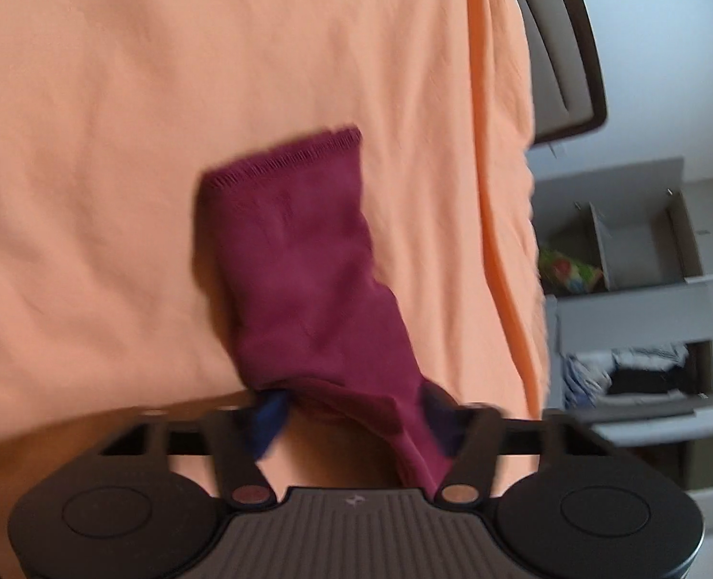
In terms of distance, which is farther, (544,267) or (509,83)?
(544,267)

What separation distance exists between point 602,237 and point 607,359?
120.6 cm

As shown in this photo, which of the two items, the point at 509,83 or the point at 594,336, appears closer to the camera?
the point at 509,83

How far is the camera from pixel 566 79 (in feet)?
4.23

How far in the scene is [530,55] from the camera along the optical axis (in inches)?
47.15

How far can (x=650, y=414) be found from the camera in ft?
6.12

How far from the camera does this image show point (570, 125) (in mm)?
1573

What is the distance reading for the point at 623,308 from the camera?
219.2 cm

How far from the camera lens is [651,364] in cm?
205.0

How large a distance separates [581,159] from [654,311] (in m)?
1.28

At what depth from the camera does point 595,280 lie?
237.7cm

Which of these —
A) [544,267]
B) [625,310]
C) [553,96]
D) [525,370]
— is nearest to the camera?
[525,370]

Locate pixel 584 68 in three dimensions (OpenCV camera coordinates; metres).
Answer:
(1.086, -1.078, 1.199)

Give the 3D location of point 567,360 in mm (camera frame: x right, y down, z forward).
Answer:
(1637, 535, 2381)

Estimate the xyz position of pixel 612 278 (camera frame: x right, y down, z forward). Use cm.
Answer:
(242.0, -13.6, 275.5)

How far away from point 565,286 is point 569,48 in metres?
1.94

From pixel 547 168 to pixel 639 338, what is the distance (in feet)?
4.84

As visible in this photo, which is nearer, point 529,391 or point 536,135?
point 529,391

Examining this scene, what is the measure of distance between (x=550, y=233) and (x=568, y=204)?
507mm

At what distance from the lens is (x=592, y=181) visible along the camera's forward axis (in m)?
2.31

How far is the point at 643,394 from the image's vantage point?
2013mm

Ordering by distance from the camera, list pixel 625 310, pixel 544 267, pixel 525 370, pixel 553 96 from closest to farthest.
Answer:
pixel 525 370 < pixel 553 96 < pixel 625 310 < pixel 544 267

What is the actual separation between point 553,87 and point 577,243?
2.19 metres
